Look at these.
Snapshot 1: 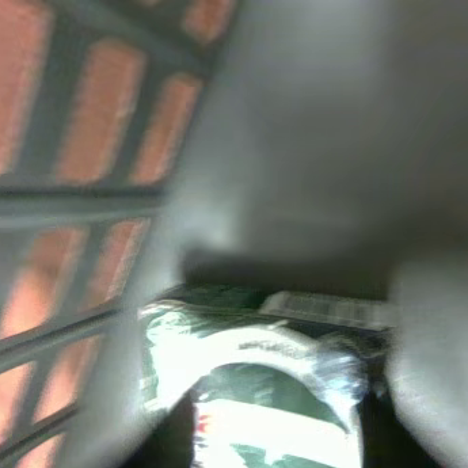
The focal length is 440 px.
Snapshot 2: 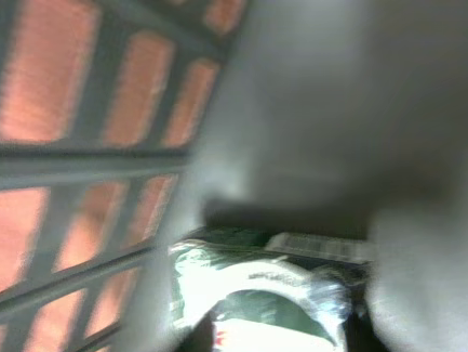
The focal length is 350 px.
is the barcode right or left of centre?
right
